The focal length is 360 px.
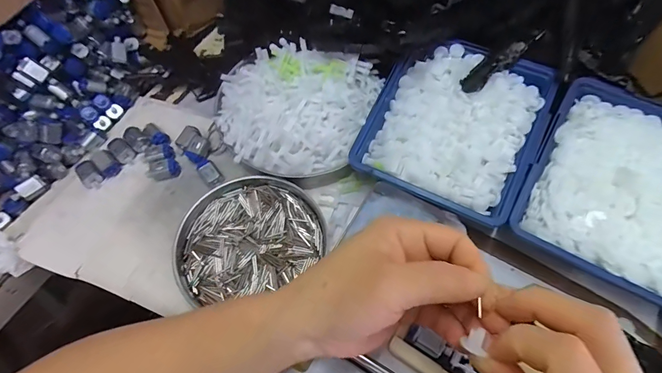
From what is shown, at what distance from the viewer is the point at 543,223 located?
11.59 inches

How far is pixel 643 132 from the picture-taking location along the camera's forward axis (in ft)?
0.978

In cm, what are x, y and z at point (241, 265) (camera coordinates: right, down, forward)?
(-8.2, 7.2, 32.7)

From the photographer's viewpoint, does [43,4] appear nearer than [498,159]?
No

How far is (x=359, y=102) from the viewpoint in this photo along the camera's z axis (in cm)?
36.6

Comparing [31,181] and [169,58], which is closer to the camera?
[31,181]

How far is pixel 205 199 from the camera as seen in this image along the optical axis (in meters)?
0.344

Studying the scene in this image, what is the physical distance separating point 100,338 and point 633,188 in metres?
0.415

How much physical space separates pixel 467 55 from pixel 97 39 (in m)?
0.419

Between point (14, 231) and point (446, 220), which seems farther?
point (14, 231)

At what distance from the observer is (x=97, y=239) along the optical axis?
0.347m

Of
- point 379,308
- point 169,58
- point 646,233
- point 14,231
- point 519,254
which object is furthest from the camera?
point 169,58

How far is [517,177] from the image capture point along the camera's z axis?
0.302m

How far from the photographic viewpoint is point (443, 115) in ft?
1.062

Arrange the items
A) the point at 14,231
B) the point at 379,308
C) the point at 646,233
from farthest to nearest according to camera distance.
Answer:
the point at 14,231
the point at 646,233
the point at 379,308

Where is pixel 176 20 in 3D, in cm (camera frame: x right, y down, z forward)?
(-19.5, -20.9, 45.1)

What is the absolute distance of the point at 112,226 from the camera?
0.349 metres

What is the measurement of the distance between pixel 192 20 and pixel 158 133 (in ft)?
0.589

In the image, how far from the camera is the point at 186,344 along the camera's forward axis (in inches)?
8.45

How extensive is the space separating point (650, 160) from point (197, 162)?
0.408 m

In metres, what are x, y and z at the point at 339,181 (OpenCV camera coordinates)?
(0.008, -0.005, 0.371)

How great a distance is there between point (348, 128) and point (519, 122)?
0.501 ft

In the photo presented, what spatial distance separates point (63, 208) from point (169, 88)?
0.584 feet
